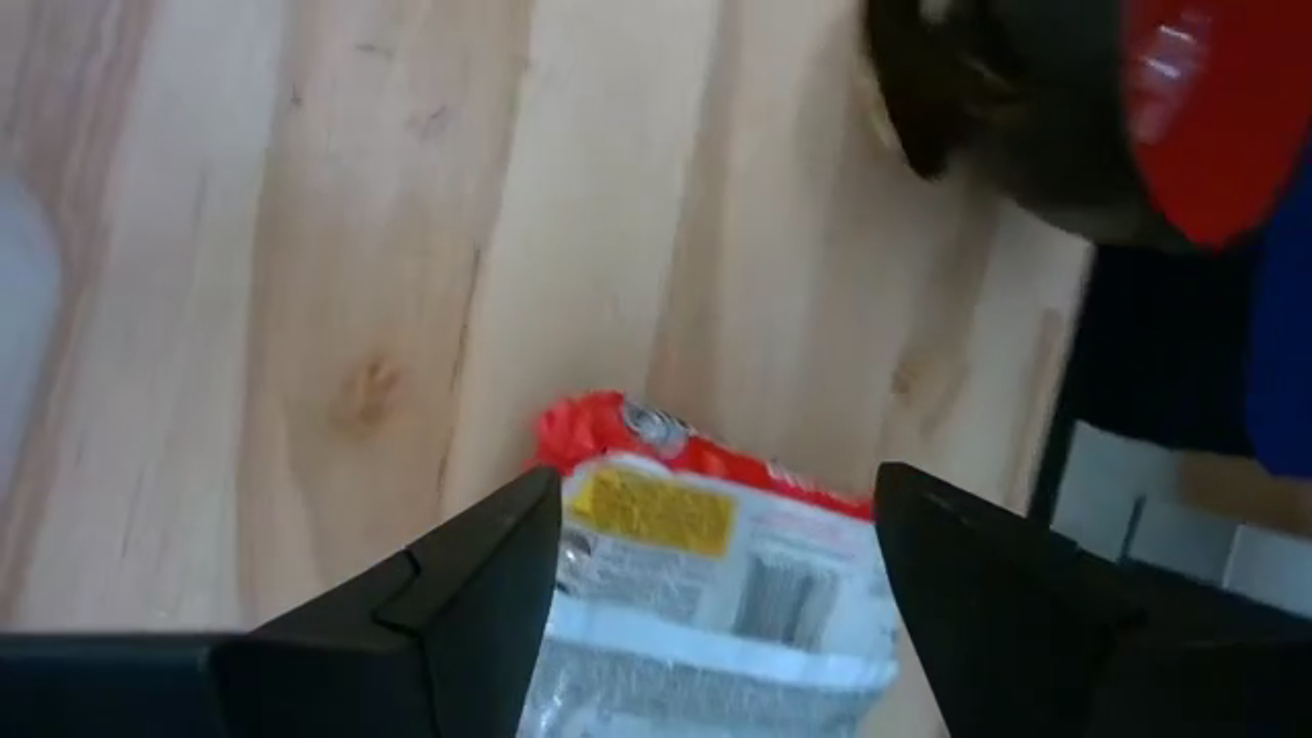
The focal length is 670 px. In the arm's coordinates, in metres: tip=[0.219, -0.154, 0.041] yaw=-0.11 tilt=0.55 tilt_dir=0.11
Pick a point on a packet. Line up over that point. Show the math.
Packet: at (706, 595)
Where the gripper would land: (636, 440)
Error right in the picture ≈ 0.012 m
Error up in the picture ≈ -0.034 m
Picture right, in the arm's axes = (cos(yaw), sin(yaw)) = (cos(-0.11), sin(-0.11)) = (0.994, -0.110)
Picture up, in the arm's axes = (-sin(yaw), cos(yaw)) = (0.110, 0.994)
Move = error right * picture right + error up * picture up = 0.012 * (0.994, -0.110) + (-0.034) * (0.110, 0.994) = (0.008, -0.035) m
Goal = tip + move = (0.219, -0.154) + (0.008, -0.035) = (0.227, -0.189) m
Length of the move = sqrt(0.008^2 + (-0.035)^2) = 0.036 m
Already lined up (within 0.02 m)? 0.036 >= 0.02, so no
